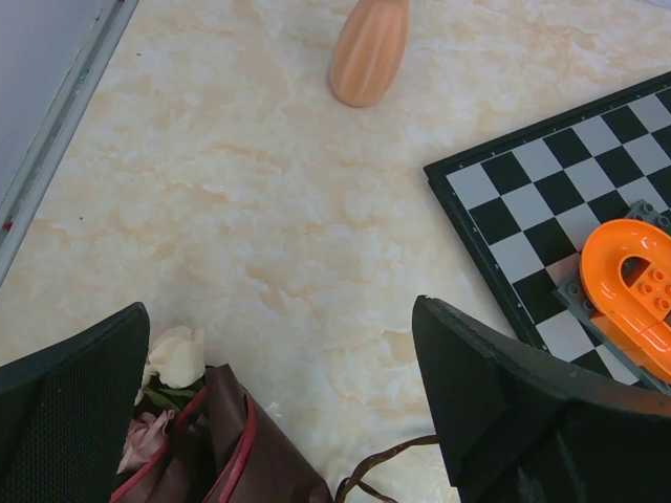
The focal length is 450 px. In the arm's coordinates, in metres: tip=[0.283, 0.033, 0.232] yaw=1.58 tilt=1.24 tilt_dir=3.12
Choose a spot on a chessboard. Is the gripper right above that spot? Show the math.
Chessboard: pixel (533, 188)
Spot straight below the gripper: (261, 377)
Gap right in the picture ~ 0.236 m
Gap up in the picture ~ 0.161 m
Picture right, in the arm's axes = (cos(yaw), sin(yaw)) = (cos(1.58), sin(1.58)) = (-0.009, 1.000)
Picture up, in the arm's axes = (-sin(yaw), cos(yaw)) = (-1.000, -0.009)
Move = gap right * picture right + gap up * picture up = 0.236 * (-0.009, 1.000) + 0.161 * (-1.000, -0.009) = (-0.163, 0.235) m
Target = tip + move = (0.283, 0.033) + (-0.163, 0.235) = (0.120, 0.268) m
Length of the move = sqrt((-0.163)**2 + 0.235**2) = 0.286 m
Lined up (within 0.02 m)? 0.286 >= 0.02, so no
